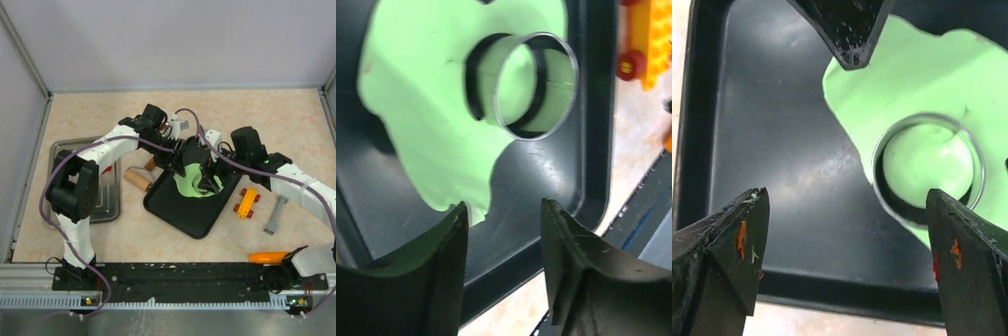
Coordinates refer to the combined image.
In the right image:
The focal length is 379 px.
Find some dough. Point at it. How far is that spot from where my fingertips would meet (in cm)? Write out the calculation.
Where the fingertips would meet: at (845, 198), depth ~ 14.9 cm
Dough: at (961, 81), depth ~ 26.1 cm
Forward = object depth - fingertip depth = 26.1 - 14.9 = 11.2 cm
Right of the fingertips ~ 7.7 cm
Down from the fingertips ~ -6.5 cm
Total distance = sqrt(forward**2 + right**2 + down**2) = sqrt(11.2**2 + 7.7**2 + (-6.5)**2) = 15.1 cm
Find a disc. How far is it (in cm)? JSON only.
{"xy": [929, 168], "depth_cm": 26.0}
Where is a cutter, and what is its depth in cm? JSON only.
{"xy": [880, 169], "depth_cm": 26.4}
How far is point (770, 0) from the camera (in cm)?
29.2
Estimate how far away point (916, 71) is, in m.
0.27
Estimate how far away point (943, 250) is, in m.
0.12
